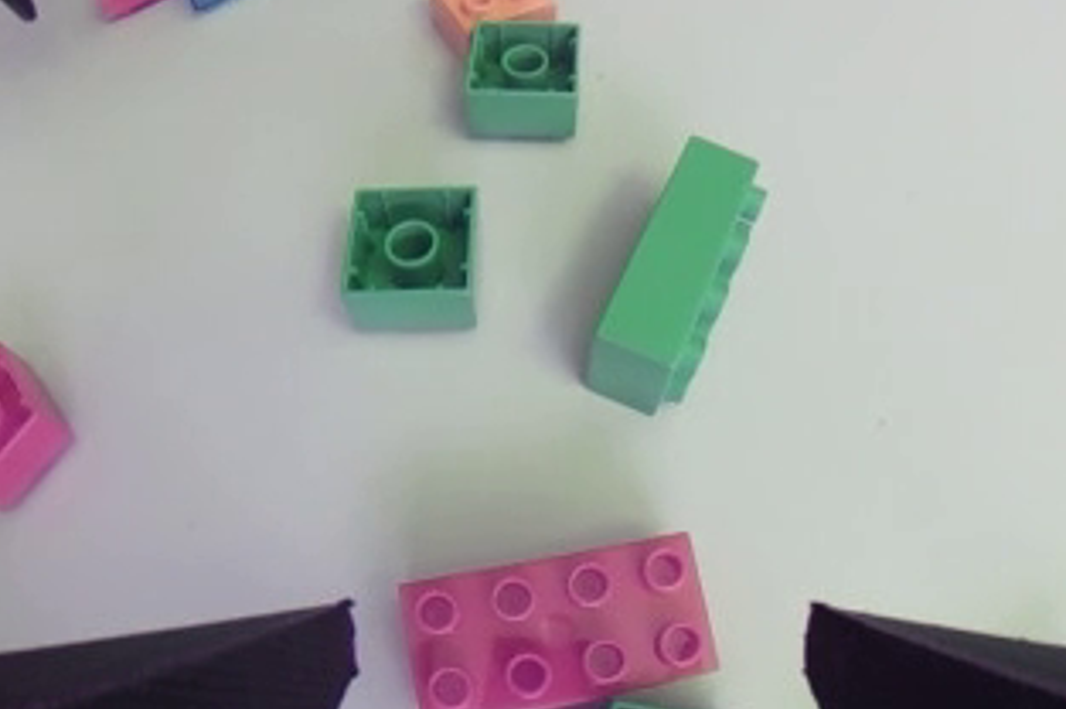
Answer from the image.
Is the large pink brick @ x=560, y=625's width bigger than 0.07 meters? No.
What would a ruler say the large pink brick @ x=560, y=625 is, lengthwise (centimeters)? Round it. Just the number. 6
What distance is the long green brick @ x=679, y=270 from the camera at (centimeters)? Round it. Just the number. 17
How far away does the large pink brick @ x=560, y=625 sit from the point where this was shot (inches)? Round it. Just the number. 6
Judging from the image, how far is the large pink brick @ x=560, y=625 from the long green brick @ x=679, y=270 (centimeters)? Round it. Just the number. 8
